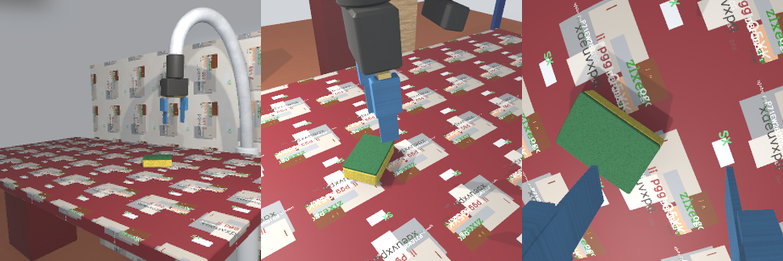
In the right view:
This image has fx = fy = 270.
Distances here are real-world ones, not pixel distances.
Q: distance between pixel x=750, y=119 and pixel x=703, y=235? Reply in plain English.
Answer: Close to 15.3 cm.
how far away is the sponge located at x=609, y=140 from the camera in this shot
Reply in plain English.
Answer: The sponge located at x=609, y=140 sits about 27.0 cm away.
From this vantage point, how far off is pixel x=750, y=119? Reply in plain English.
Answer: Close to 26.9 cm.
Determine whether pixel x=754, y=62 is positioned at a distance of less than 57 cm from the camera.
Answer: Yes
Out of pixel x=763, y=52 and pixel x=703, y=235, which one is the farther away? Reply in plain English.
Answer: Pixel x=703, y=235.
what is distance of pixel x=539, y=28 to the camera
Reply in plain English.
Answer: Somewhere near 29.4 cm.
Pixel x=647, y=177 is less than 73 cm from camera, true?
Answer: Yes
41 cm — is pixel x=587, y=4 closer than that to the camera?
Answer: Yes
